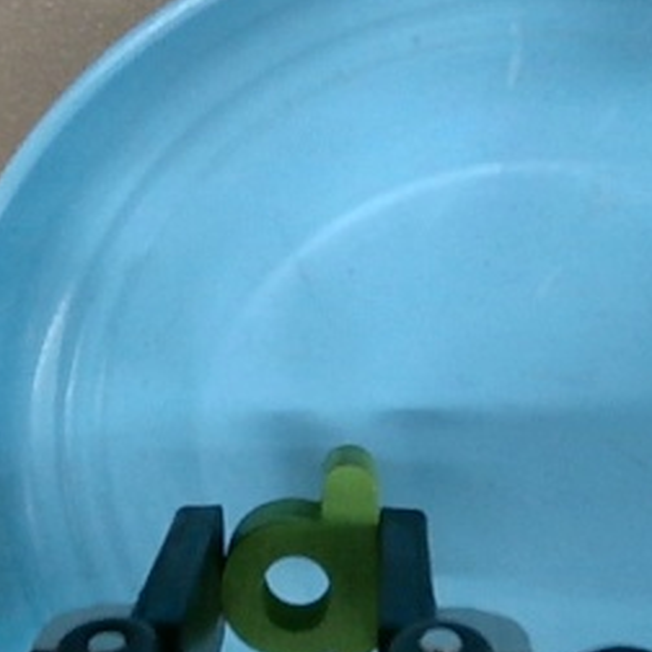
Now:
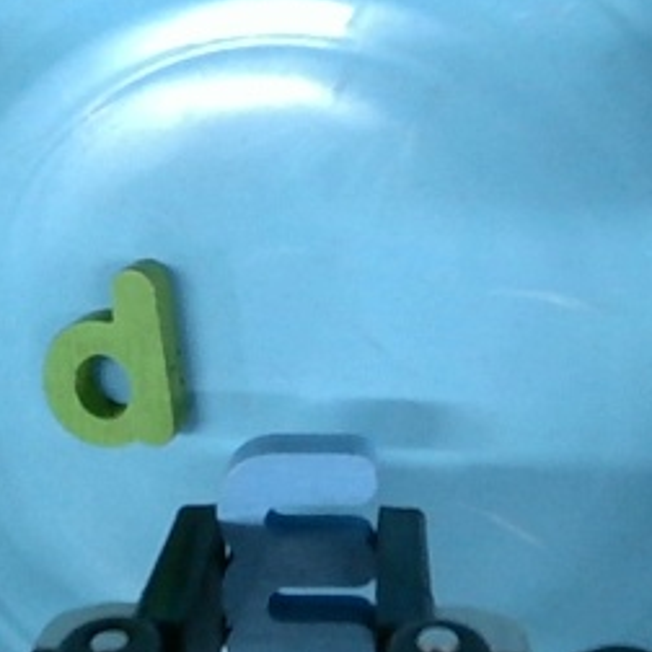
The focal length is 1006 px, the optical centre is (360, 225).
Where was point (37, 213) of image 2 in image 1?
[259, 349]
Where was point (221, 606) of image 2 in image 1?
on the gripper
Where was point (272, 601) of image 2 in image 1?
moved
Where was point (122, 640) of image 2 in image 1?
on the gripper
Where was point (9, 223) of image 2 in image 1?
[229, 361]
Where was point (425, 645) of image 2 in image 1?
on the gripper
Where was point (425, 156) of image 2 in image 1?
out of view
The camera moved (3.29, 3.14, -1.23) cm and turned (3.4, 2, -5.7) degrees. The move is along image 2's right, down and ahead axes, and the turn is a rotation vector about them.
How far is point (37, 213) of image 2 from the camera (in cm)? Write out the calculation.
In image 1: (259, 349)
Lens distortion: small
Without the rotation = (259, 349) rotated by (-3.4, -2, 5.7) degrees = (207, 398)
Disparity in y = 398 - 213 = 185 px
Pixels from centre = 398 - 225 = 173 px
Depth = (focal length * move down - pixels from centre * move ahead) / disparity = (1006 * 3.14 - 173 * (-1.23)) / 185 = (3158.84 - (-212.79)) / 185 = 3371.63 / 185 = 18.2 cm
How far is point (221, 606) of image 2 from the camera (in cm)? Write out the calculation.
In image 1: it moves with the camera, so can't triangulate
Depth by eye: about 15.0 cm
